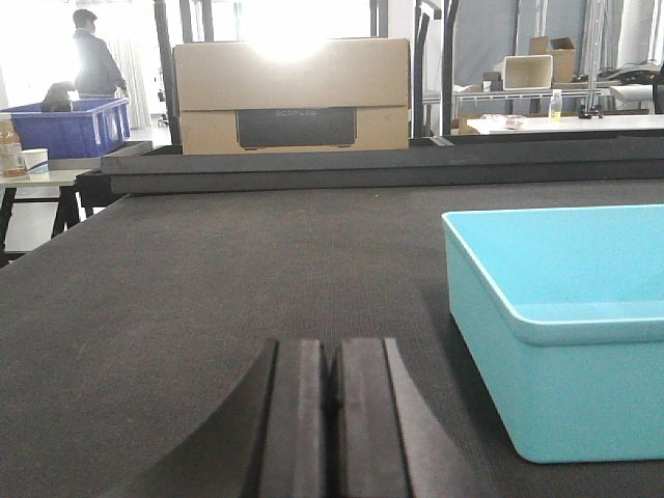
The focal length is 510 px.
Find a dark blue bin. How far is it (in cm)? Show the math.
Location: (72, 127)
Edges: (69, 112), (72, 159)
Apparent span = √((72 - 69)² + (159 - 112)²) = 47 px
Real span ≈ 14.1 cm
Distance = focal length · real span / apparent span = 510 · 14.1 / 47 = 153.0 cm
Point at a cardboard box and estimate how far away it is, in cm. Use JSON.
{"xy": [292, 95], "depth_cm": 102.6}
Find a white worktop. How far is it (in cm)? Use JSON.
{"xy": [560, 123], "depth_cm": 239.3}
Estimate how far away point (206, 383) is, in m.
0.408
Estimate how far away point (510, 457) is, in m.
0.318
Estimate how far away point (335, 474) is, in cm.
7.2
